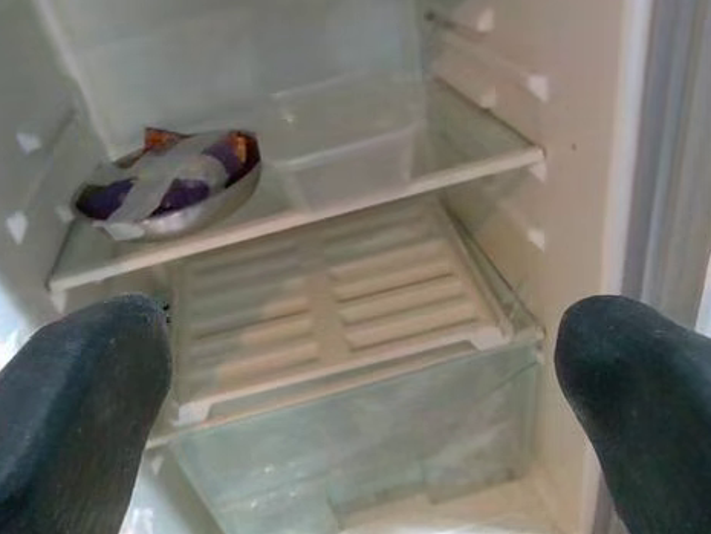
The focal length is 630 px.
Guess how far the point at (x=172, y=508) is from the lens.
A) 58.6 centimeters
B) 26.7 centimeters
A)

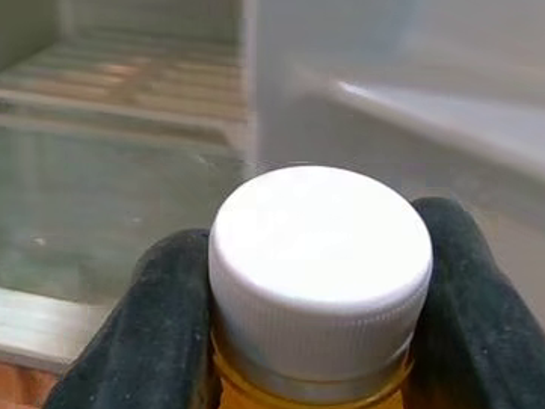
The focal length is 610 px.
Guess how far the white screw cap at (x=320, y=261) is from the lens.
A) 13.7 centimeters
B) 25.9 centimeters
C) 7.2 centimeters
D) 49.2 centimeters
C)

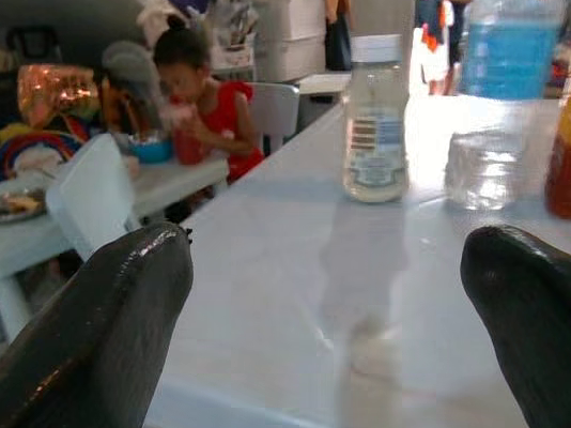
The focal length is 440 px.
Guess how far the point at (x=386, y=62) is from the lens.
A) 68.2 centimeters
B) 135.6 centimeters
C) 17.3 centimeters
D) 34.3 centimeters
D)

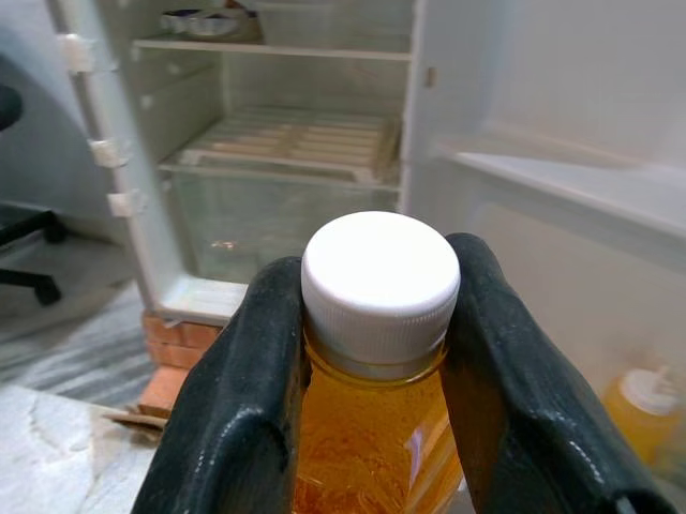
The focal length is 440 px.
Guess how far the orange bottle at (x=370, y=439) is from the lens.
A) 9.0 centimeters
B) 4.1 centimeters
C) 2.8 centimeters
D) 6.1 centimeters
A)

